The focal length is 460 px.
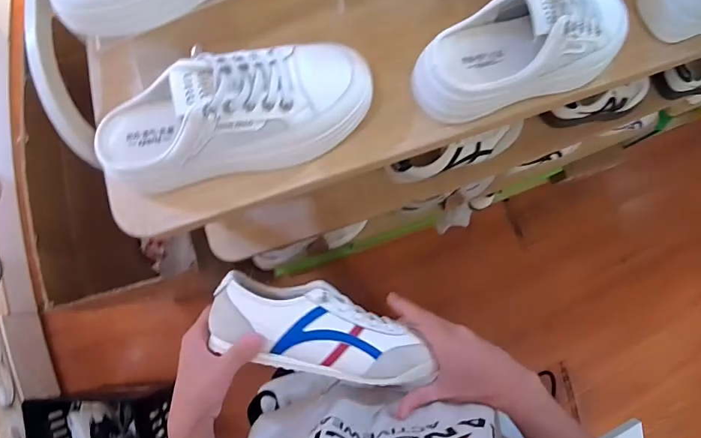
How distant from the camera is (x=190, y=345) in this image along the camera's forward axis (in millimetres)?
409

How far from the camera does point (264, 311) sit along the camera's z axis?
0.411 m

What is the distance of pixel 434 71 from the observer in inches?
13.12

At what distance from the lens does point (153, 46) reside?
1.270 ft

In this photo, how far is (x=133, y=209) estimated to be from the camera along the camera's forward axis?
1.175 feet

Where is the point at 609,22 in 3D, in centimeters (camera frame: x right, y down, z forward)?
(23.4, -16.7, 33.5)

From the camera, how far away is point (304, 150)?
36.5cm

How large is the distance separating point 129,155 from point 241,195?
0.100 metres

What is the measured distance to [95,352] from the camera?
4.825 feet

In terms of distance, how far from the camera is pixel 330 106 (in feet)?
1.099

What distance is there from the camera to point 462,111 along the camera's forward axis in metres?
0.343

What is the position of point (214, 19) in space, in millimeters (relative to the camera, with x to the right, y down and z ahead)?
(-127, -184, 387)

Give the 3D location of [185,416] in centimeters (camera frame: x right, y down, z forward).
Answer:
(-15.2, 18.9, 38.6)

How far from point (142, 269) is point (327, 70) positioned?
1.058 metres
